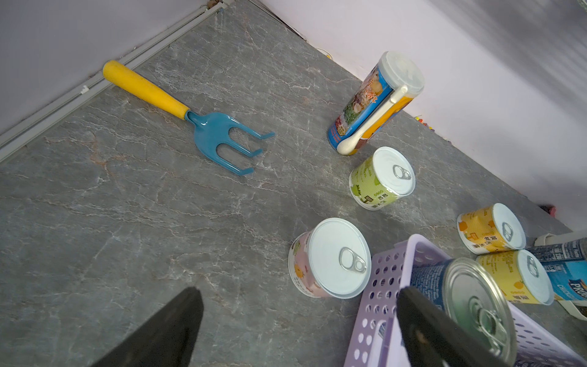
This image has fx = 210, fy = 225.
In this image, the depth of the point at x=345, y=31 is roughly 452 mm.
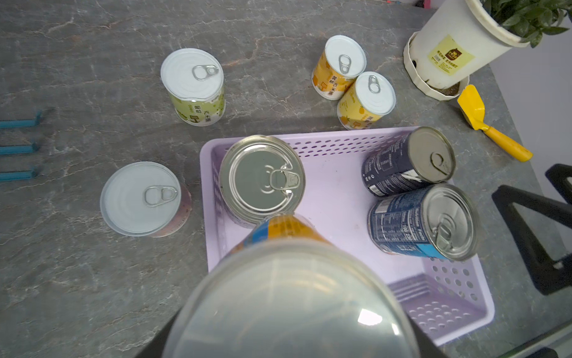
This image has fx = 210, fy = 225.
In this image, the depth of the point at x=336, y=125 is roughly 380 mm.
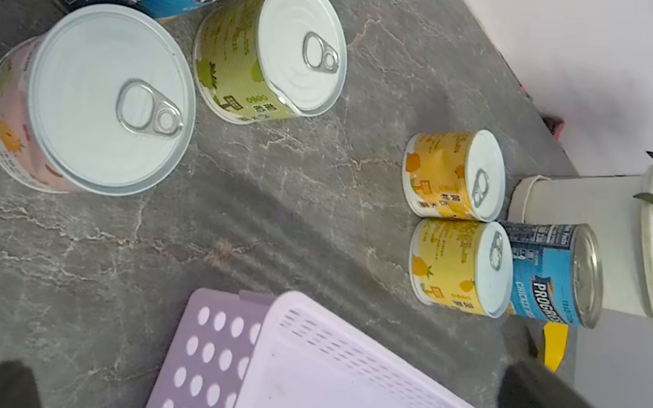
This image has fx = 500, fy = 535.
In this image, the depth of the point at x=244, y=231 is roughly 334 mm.
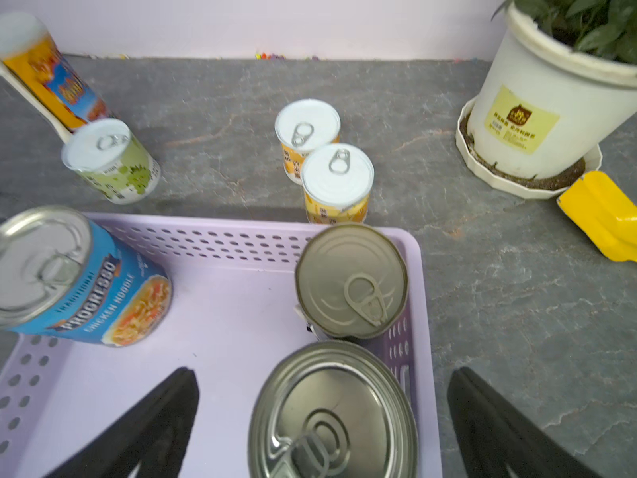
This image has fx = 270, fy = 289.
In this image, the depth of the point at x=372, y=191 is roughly 333 mm.
